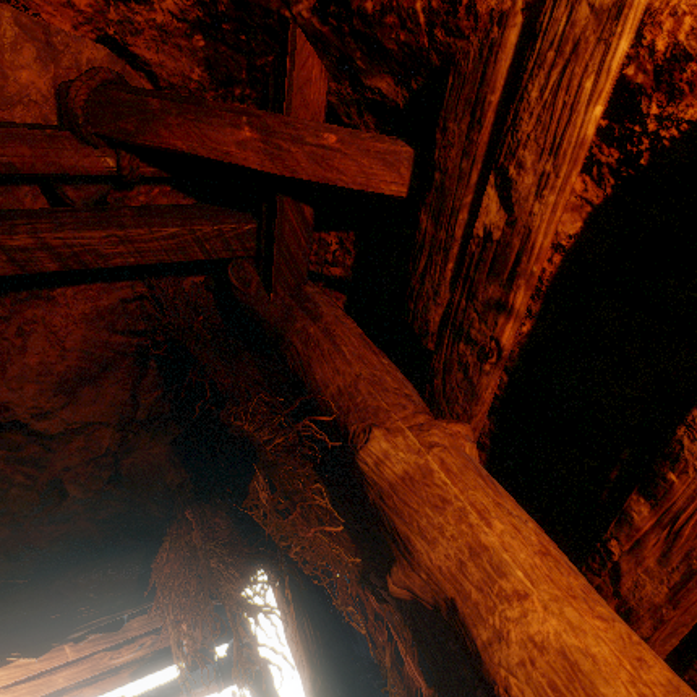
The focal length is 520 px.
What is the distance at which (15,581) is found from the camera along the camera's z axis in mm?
3159

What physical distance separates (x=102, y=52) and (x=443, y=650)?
2319 mm

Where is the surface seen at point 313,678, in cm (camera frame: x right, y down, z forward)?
(-19, 180, 278)

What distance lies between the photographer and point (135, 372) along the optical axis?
9.12 ft

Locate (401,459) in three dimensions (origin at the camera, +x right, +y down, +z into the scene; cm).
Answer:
(15, 32, 149)

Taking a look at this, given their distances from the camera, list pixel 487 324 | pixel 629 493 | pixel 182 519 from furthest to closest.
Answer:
pixel 182 519, pixel 487 324, pixel 629 493

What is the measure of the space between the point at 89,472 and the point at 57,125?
6.14 ft

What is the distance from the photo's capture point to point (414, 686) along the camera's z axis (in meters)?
1.38

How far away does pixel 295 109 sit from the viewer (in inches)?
73.4

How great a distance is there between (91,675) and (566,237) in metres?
5.33

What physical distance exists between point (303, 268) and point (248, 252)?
0.29 m

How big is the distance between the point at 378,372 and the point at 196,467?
1.84 meters

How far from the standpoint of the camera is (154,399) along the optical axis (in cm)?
292

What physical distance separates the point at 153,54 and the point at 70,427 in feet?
6.15

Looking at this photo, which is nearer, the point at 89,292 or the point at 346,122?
the point at 346,122

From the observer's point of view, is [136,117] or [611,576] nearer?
[611,576]

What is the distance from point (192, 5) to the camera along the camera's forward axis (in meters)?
1.78

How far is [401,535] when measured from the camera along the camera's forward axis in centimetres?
140

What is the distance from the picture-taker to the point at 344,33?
65.4 inches

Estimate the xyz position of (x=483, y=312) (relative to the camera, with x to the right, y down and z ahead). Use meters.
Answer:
(0.39, -0.10, 1.51)

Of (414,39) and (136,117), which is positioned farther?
(136,117)

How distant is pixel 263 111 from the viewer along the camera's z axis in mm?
1893

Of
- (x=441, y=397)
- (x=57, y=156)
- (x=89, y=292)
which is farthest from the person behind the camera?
(x=89, y=292)
